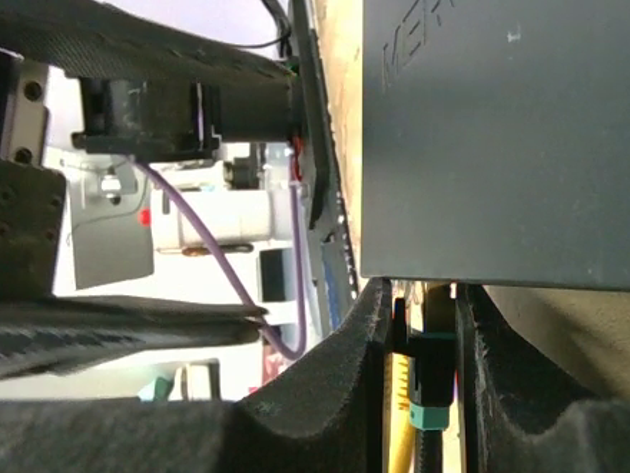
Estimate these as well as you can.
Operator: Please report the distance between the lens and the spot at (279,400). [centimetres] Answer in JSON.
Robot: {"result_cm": 7.9}
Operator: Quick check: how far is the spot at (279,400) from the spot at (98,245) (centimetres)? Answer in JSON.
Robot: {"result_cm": 143.7}
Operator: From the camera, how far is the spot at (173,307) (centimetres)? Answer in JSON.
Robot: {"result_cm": 16.9}
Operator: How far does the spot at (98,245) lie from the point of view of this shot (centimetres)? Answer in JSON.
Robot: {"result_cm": 144.3}
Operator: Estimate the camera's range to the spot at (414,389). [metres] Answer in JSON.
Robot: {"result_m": 0.137}
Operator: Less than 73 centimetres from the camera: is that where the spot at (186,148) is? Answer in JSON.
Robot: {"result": true}
